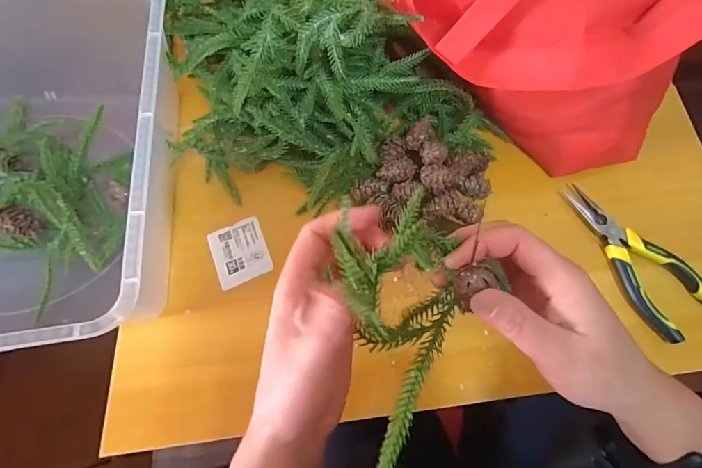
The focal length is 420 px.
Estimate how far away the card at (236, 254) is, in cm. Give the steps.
Endpoints: (228, 225), (248, 282)
Physical size ≈ 5.7 cm
Size in pixels = √((248 − 228)² + (282 − 225)²) = 60 px
Distance from the camera = focal length × physical size / size in pixels = 420 × 5.7 / 60 = 39.9 cm
